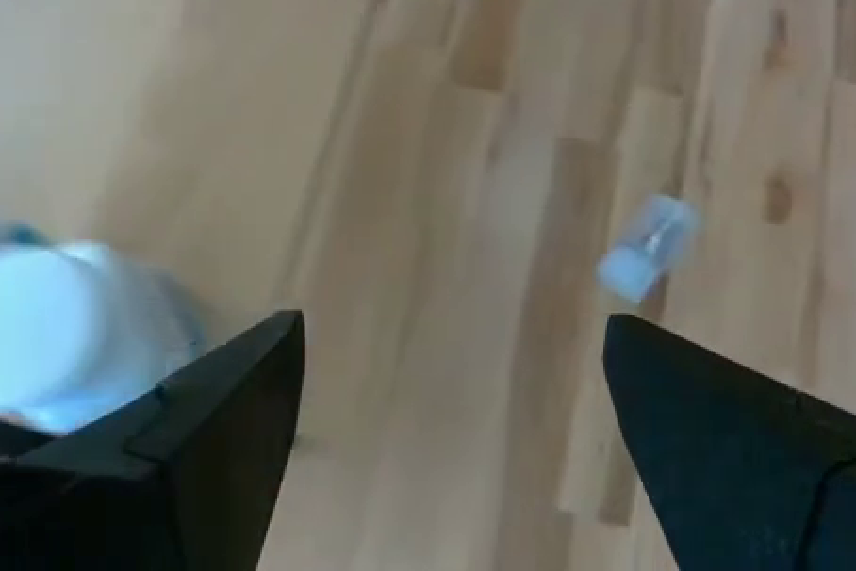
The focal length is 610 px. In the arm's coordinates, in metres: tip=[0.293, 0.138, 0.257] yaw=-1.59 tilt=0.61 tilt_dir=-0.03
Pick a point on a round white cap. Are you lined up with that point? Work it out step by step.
Round white cap: at (23, 317)
Where the gripper would land if lowered vertically: (427, 386)
Offset right in the picture ~ -0.101 m
Offset up in the picture ~ 0.009 m
Picture right, in the arm's axes = (cos(yaw), sin(yaw)) = (cos(-1.59), sin(-1.59)) = (-0.019, -1.000)
Picture up, in the arm's axes = (-sin(yaw), cos(yaw)) = (1.000, -0.019)
Move = offset right * picture right + offset up * picture up = -0.101 * (-0.019, -1.000) + 0.009 * (1.000, -0.019) = (0.011, 0.101) m
Target = tip + move = (0.293, 0.138) + (0.011, 0.101) = (0.304, 0.239) m
Distance to move = sqrt(0.011**2 + 0.101**2) = 0.102 m
Lined up (within 0.02 m)? 0.102 >= 0.02, so no
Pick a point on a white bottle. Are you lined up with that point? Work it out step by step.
White bottle: at (65, 326)
Where the gripper would land if lowered vertically: (427, 386)
Offset right in the picture ~ -0.092 m
Offset up in the picture ~ 0.007 m
Picture right, in the arm's axes = (cos(yaw), sin(yaw)) = (cos(-1.59), sin(-1.59)) = (-0.019, -1.000)
Picture up, in the arm's axes = (-sin(yaw), cos(yaw)) = (1.000, -0.019)
Move = offset right * picture right + offset up * picture up = -0.092 * (-0.019, -1.000) + 0.007 * (1.000, -0.019) = (0.009, 0.092) m
Target = tip + move = (0.293, 0.138) + (0.009, 0.092) = (0.302, 0.230) m
Distance to move = sqrt(0.009**2 + 0.092**2) = 0.092 m
Lined up (within 0.02 m)? 0.092 >= 0.02, so no
